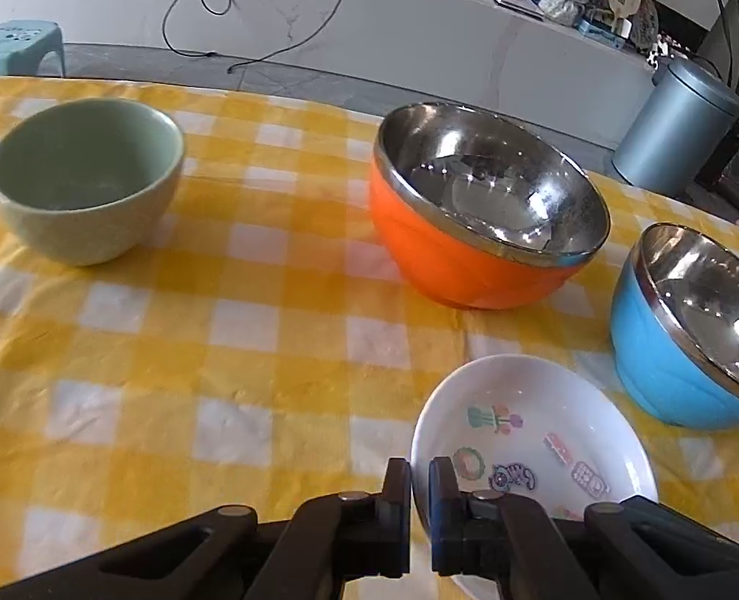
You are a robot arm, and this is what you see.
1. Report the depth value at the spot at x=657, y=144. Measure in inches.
54.4 in
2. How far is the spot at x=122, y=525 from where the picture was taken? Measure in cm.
17.6 cm
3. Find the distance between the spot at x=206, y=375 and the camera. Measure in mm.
229 mm
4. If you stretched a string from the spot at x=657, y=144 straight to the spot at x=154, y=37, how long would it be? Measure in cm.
141.0 cm
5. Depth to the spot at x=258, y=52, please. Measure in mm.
1332 mm
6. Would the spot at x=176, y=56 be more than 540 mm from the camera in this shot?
Yes
